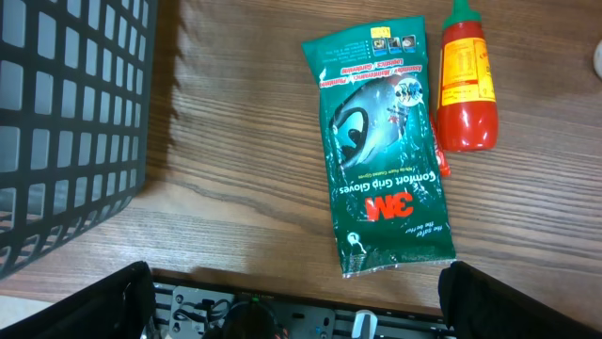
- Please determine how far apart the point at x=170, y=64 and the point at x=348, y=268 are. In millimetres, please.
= 335
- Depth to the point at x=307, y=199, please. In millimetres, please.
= 386
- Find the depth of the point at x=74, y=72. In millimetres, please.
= 224
